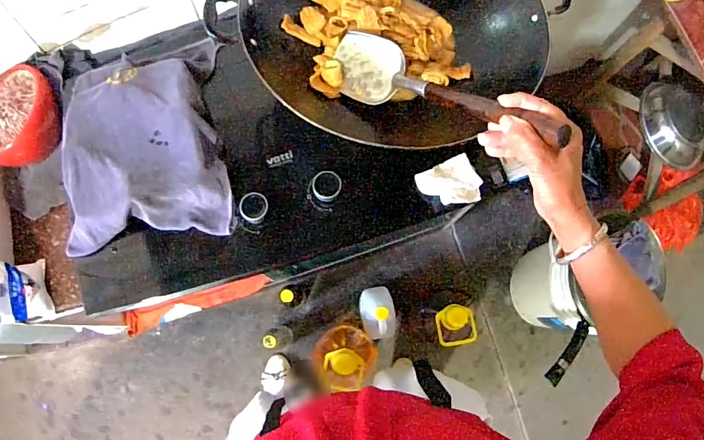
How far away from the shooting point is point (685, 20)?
31.77 inches

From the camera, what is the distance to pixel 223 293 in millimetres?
1148

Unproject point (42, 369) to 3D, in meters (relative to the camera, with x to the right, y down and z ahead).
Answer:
(-1.055, 0.554, 1.165)

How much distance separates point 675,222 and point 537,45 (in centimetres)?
118.1

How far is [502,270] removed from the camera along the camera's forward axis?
4.290 ft

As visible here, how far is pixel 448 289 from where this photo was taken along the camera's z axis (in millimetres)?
1302

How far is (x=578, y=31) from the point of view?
1.215 metres

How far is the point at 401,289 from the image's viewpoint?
1.293 m

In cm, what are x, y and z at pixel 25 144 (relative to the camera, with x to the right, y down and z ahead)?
(-60.4, -12.1, 63.1)

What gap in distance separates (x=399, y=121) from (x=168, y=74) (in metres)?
0.360

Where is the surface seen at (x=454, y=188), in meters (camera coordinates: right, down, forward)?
(0.148, -0.043, 0.619)

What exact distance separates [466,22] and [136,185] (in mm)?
550

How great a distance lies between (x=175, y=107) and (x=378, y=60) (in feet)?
0.995

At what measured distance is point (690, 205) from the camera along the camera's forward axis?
1240 mm

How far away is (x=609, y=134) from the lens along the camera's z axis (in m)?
1.384

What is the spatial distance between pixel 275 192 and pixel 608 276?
26.45 inches

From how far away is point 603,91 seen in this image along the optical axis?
1.372m
